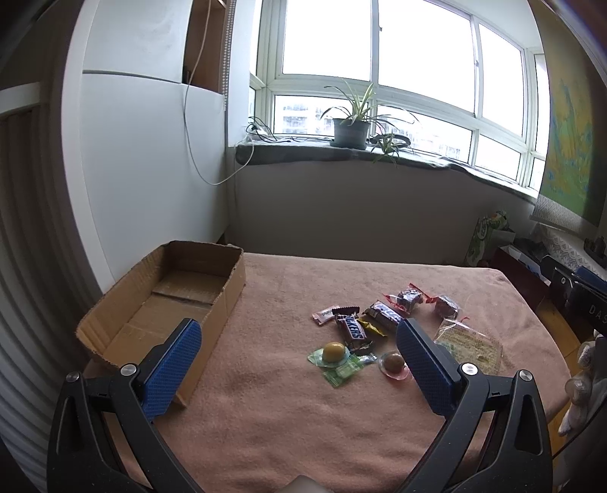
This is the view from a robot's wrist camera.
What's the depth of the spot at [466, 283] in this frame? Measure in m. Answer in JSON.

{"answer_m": 0.411}

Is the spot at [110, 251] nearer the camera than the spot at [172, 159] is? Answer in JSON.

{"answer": true}

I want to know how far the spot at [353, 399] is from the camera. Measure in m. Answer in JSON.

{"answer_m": 0.219}

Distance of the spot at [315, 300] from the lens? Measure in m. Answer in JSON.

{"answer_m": 0.370}

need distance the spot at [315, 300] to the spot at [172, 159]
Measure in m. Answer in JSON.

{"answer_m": 0.436}

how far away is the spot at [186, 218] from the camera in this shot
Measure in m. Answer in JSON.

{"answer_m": 0.560}

